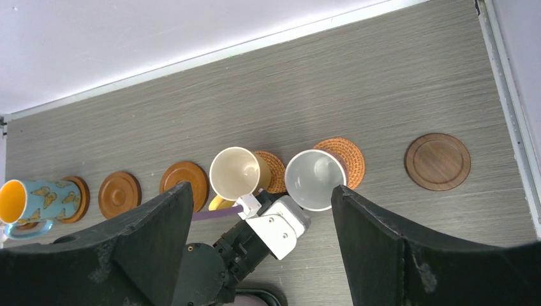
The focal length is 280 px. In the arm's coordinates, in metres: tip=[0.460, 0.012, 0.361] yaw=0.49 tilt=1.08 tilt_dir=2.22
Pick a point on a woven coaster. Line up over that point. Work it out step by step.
Woven coaster: at (348, 149)
Where the gripper would land: (323, 202)
Offset right in the image ≈ 0.047 m
Offset up in the image ≈ 0.087 m
Image right, in the arm's axes = (cos(yaw), sin(yaw)) = (cos(0.49), sin(0.49)) = (0.882, 0.471)
Image up, in the arm's axes = (-sin(yaw), cos(yaw)) = (-0.471, 0.882)
Move = offset right × image right + offset up × image up = 0.047 × (0.882, 0.471) + 0.087 × (-0.471, 0.882) = (0.000, 0.099) m
Goal = tip + move = (0.460, 0.012) + (0.000, 0.099) = (0.460, 0.111) m
Distance to move = √(0.000² + 0.099²) = 0.099 m
Lined up to begin with (within 0.02 m)? 0.099 ≥ 0.02, so no
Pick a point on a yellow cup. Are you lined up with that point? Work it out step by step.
Yellow cup: at (239, 176)
Where the gripper would land: (323, 202)
Offset right in the image ≈ -0.138 m
Offset up in the image ≈ 0.044 m
Image right, in the arm's axes = (cos(yaw), sin(yaw)) = (cos(0.49), sin(0.49)) = (0.882, 0.471)
Image up, in the arm's axes = (-sin(yaw), cos(yaw)) = (-0.471, 0.882)
Move = offset right × image right + offset up × image up = -0.138 × (0.882, 0.471) + 0.044 × (-0.471, 0.882) = (-0.142, -0.026) m
Goal = tip + move = (0.460, 0.012) + (-0.142, -0.026) = (0.318, -0.014) m
Distance to move = √((-0.142)² + (-0.026)²) = 0.144 m
Lined up (within 0.02 m)? 0.144 ≥ 0.02, so no
